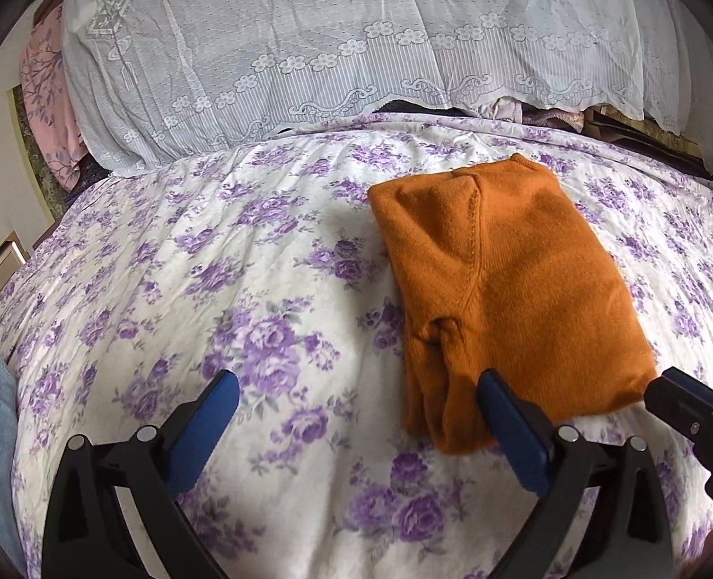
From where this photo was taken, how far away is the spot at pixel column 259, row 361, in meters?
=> 0.148 m
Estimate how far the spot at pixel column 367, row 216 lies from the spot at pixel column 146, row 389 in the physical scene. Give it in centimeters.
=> 22.7 cm
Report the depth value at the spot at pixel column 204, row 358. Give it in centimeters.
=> 15.2 cm
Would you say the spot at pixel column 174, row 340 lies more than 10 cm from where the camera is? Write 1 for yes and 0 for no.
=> 1
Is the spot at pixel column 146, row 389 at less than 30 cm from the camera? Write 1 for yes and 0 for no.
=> 1
